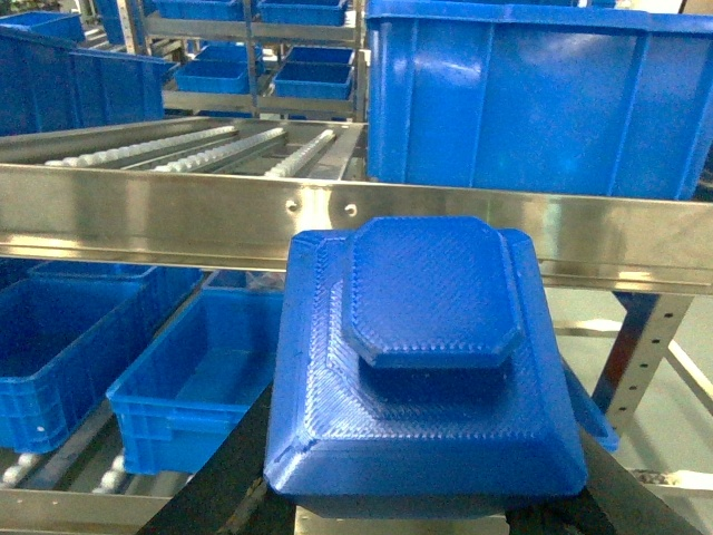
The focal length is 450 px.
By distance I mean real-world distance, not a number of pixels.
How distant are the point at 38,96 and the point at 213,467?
948 mm

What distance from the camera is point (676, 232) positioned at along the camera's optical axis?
0.446 m

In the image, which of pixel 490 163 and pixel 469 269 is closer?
pixel 469 269

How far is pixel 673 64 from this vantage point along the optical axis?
15.46 inches

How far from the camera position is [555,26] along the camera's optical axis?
37.7 cm

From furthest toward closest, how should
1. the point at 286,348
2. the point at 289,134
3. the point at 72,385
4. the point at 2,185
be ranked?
the point at 289,134 → the point at 72,385 → the point at 2,185 → the point at 286,348

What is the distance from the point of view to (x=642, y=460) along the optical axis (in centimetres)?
128.6

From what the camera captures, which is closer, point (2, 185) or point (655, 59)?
point (655, 59)

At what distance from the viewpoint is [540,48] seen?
0.390m

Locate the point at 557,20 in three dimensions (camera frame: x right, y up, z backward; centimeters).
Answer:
(16.0, 21.7, -37.3)

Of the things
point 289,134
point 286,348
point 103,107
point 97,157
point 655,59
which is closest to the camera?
point 286,348

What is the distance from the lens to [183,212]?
17.80 inches

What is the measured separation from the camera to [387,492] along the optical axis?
2.42 inches

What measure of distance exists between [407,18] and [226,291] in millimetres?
835

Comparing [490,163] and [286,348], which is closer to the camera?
[286,348]

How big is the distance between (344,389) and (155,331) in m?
1.263

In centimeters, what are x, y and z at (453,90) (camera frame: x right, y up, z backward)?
(7.9, 17.1, -40.7)

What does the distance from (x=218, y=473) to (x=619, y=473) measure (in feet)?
0.210

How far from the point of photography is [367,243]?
0.227ft

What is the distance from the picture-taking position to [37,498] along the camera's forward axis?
0.720m

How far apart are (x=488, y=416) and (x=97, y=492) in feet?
2.912

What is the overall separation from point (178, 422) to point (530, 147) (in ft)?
2.119

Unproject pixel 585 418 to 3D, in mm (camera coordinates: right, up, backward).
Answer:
(376, -240, -771)
